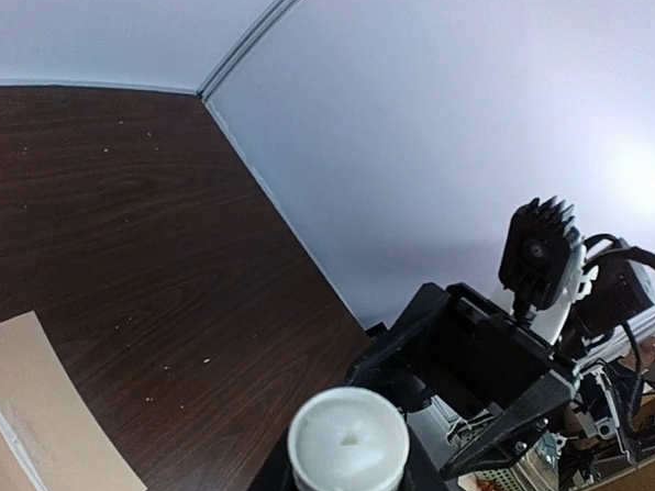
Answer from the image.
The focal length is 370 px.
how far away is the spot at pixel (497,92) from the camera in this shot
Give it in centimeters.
60.3 centimeters
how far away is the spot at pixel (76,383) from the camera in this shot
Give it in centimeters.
30.3 centimeters
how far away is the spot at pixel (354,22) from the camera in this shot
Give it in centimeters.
67.7 centimeters
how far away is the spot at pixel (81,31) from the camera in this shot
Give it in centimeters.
44.9 centimeters
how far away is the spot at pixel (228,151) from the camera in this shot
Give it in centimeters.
76.4 centimeters
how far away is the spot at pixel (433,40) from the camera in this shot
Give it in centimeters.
62.5 centimeters
